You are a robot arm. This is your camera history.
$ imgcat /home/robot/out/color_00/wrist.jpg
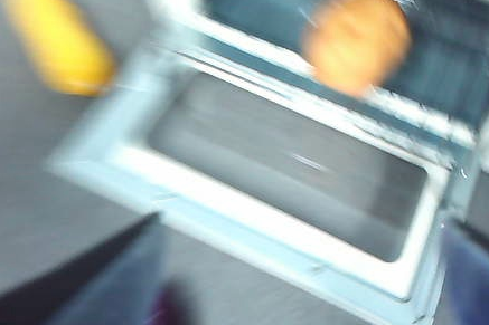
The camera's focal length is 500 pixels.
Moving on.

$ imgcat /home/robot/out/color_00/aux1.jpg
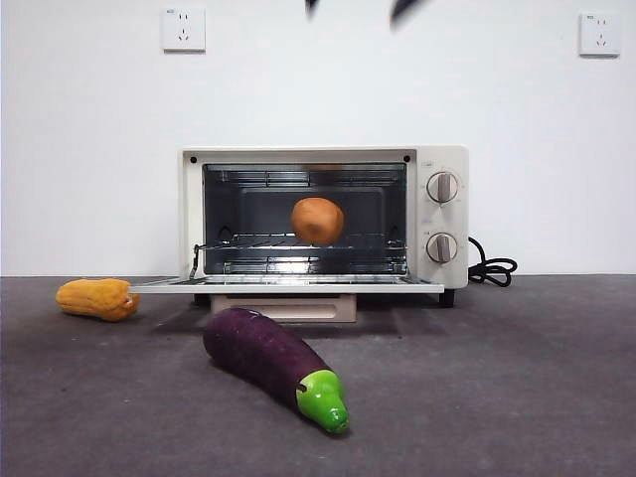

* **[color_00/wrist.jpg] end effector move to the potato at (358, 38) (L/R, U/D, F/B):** right 3 centimetres, up 1 centimetre and forward 22 centimetres
